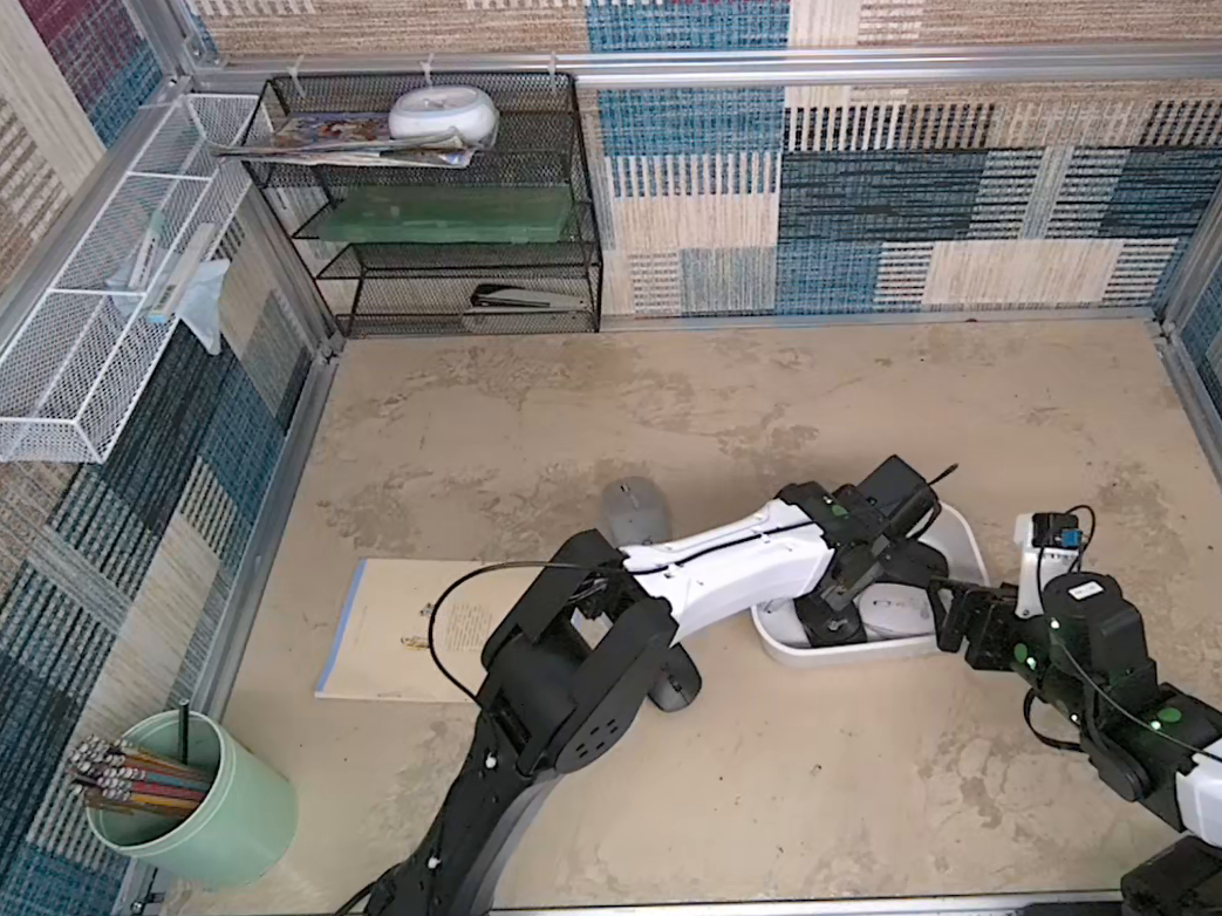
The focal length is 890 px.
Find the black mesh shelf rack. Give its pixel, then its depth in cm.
(434, 203), 109.0 cm
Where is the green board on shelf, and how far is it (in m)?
(442, 214), 0.986 m
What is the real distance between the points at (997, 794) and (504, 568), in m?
0.579
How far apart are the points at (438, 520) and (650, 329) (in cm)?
40.0
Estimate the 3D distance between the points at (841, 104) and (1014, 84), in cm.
19.5
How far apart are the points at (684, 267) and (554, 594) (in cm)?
70.9
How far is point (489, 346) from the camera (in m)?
1.204
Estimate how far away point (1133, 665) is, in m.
0.650
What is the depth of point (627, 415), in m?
1.133
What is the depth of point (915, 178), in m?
1.109
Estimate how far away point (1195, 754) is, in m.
0.596
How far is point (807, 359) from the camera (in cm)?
118.7
